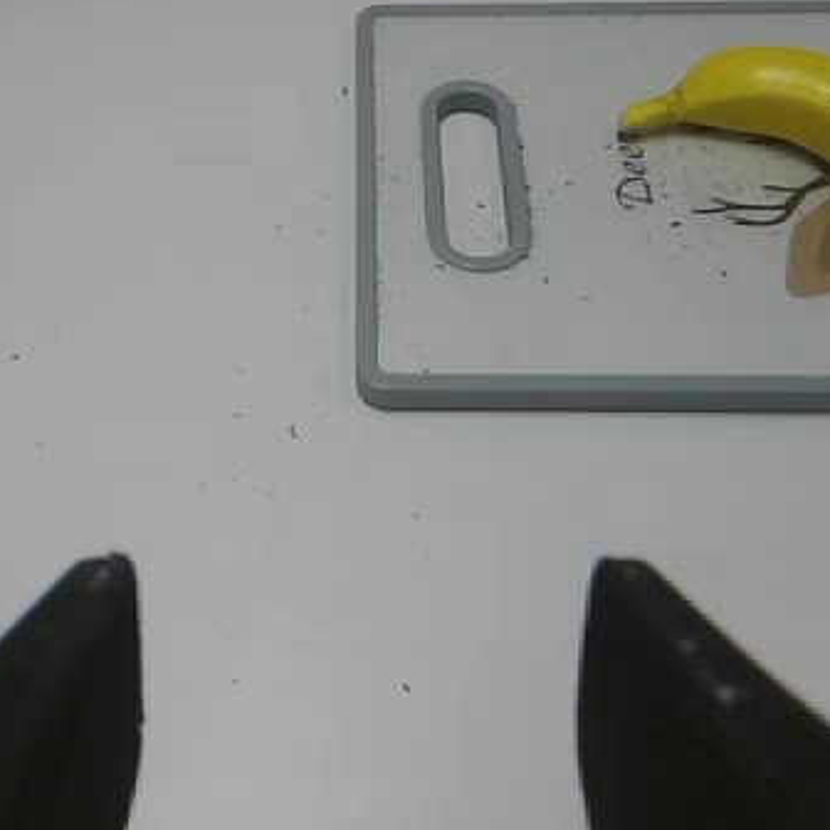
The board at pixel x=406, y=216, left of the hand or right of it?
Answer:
right
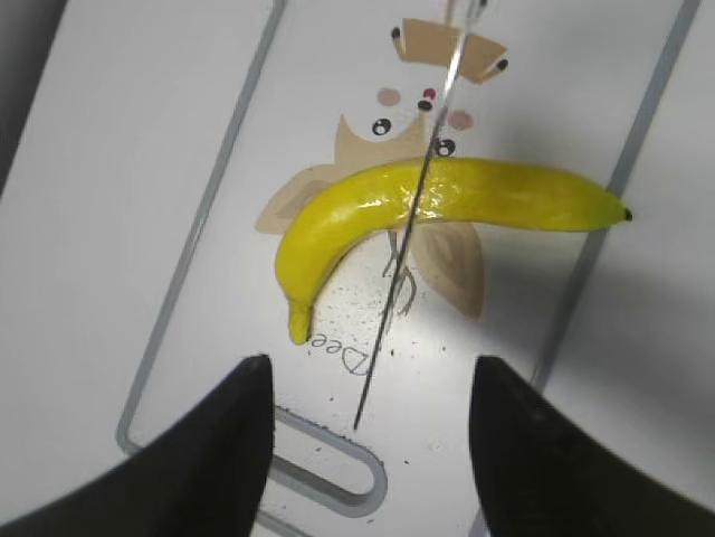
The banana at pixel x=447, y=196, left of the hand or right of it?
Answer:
right
